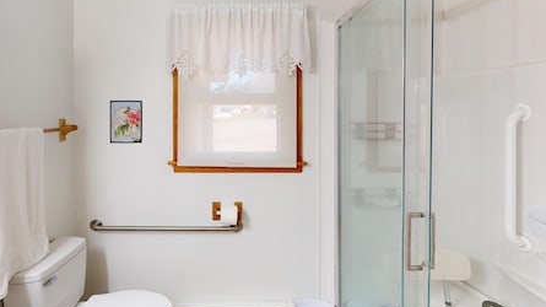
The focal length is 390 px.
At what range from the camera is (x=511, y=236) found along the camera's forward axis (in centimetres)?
176

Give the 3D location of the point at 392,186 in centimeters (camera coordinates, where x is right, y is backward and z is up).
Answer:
(51, -174, -14)

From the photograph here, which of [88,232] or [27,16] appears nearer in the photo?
[27,16]

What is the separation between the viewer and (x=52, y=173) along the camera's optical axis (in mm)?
2172

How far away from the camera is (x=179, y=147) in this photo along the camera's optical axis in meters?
2.44

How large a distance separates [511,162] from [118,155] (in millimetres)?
2110

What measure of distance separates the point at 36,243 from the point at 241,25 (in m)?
1.67

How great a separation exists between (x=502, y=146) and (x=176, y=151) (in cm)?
176

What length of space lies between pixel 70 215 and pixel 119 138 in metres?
0.58

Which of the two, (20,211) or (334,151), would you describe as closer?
(20,211)

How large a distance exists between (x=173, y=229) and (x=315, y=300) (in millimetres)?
1019

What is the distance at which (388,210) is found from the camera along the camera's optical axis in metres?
1.78

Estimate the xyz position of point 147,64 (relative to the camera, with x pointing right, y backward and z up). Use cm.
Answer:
(-80, -245, 57)

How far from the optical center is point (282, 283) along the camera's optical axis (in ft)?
8.30

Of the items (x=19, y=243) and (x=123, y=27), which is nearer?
(x=19, y=243)

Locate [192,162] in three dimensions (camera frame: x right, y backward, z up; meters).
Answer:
(-0.52, -2.44, -0.06)

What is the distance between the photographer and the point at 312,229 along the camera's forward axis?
2.55 meters

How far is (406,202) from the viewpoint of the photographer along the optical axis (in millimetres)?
1608

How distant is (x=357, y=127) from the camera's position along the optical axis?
219cm

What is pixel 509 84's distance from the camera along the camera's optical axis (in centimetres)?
191

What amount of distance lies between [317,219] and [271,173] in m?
0.41
